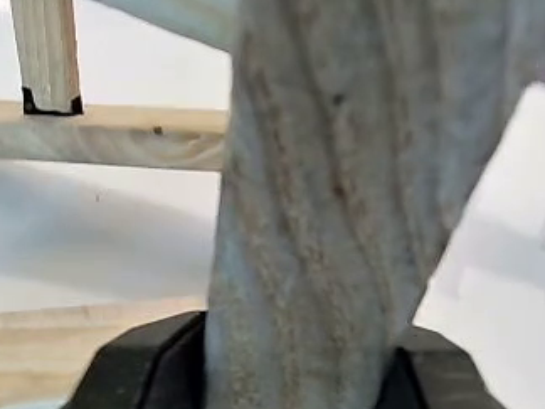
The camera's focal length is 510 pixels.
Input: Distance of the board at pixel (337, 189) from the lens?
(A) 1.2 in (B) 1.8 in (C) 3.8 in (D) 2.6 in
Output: (D) 2.6 in
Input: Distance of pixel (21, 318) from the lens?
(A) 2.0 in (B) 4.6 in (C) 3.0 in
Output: (B) 4.6 in
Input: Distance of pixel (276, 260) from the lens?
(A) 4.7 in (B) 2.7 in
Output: (B) 2.7 in
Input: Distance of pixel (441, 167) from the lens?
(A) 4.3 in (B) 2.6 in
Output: (B) 2.6 in
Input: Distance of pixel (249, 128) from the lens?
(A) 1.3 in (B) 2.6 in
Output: (B) 2.6 in
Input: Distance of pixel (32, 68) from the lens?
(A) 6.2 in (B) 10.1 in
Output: (B) 10.1 in
